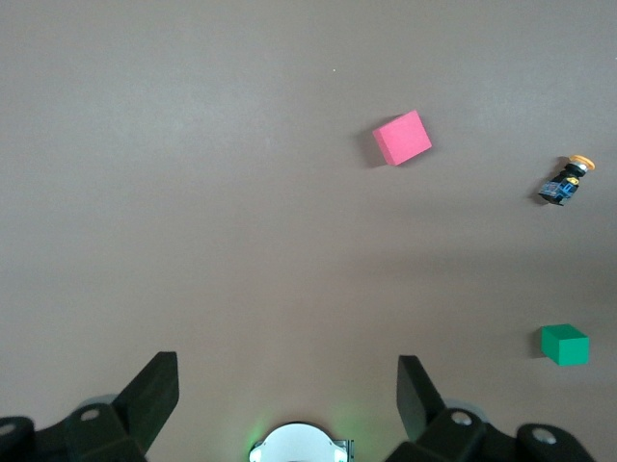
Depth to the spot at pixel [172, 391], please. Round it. 15 centimetres
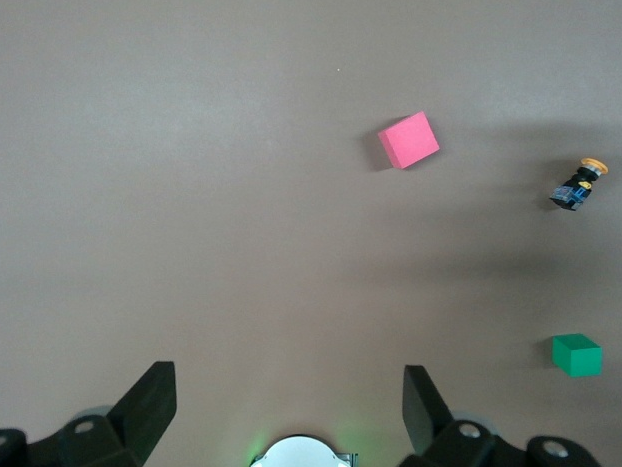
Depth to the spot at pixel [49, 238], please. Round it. 64 centimetres
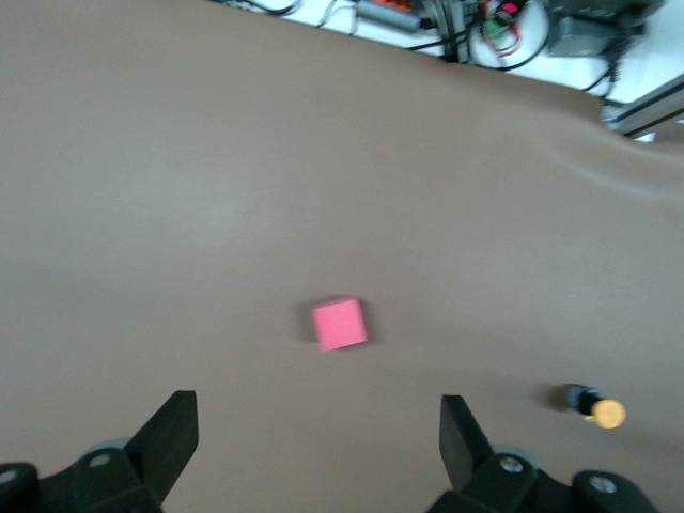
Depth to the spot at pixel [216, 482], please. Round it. 62 centimetres
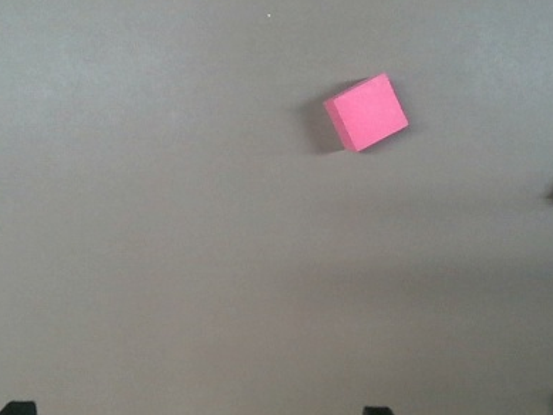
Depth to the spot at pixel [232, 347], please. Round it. 66 centimetres
